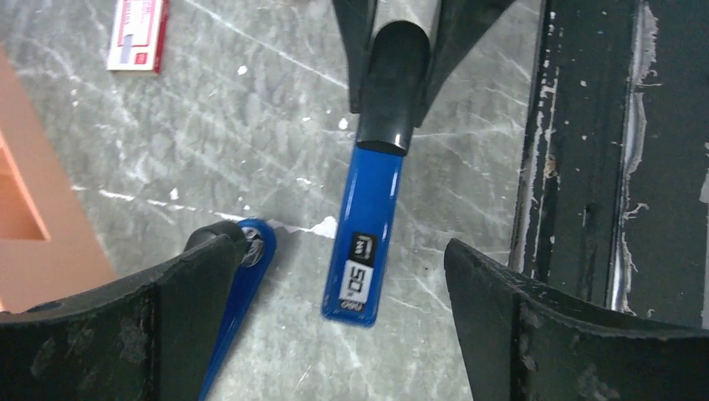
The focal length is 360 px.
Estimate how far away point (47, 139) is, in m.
0.296
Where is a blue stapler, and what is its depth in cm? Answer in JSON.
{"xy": [364, 234], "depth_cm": 17.0}
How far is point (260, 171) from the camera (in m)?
0.276
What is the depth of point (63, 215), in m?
0.263
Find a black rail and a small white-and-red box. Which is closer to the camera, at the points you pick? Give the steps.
Black rail: at (586, 125), depth ≈ 25.9 cm
Small white-and-red box: at (138, 34), depth ≈ 29.0 cm
Compare the depths: 25.9 < 29.0
Answer: black rail
